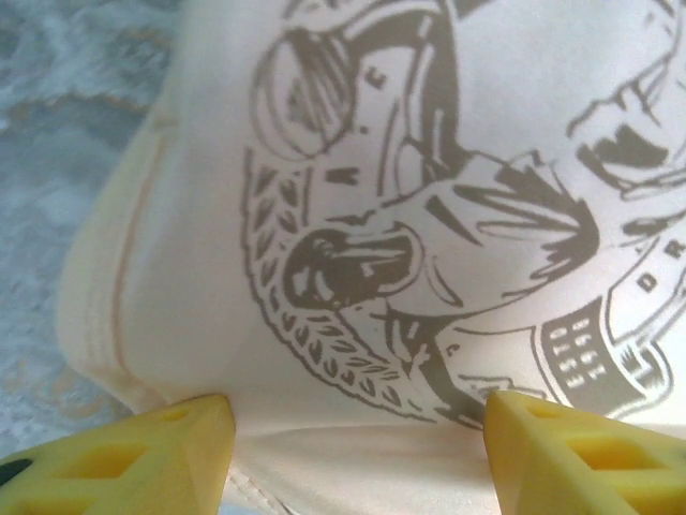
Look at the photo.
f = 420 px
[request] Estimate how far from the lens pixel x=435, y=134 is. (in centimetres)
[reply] 7.6 cm.
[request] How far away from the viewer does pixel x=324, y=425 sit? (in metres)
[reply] 0.095 m.
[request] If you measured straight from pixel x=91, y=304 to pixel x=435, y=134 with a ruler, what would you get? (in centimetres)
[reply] 7.3 cm.
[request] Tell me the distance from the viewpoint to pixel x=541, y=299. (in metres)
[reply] 0.088 m.
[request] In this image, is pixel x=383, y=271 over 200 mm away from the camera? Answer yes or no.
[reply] No.
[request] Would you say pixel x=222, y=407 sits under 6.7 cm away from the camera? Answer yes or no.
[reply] No.
